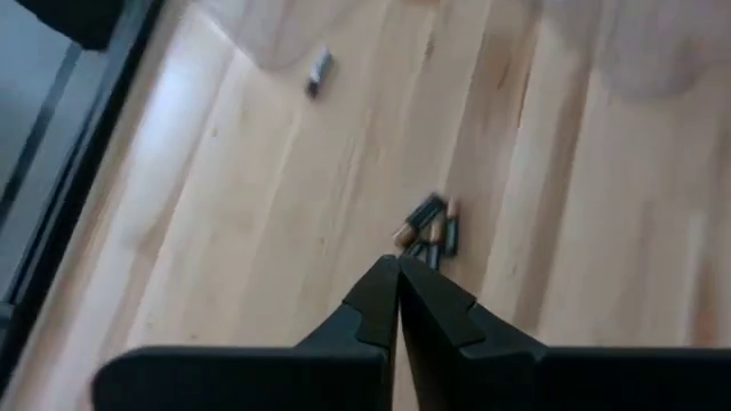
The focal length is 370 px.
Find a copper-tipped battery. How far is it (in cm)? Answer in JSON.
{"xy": [452, 206], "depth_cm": 28.9}
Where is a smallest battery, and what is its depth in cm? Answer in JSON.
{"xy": [321, 69], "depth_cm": 33.5}
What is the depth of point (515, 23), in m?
0.31
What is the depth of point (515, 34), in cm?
30.8
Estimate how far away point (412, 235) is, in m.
0.29
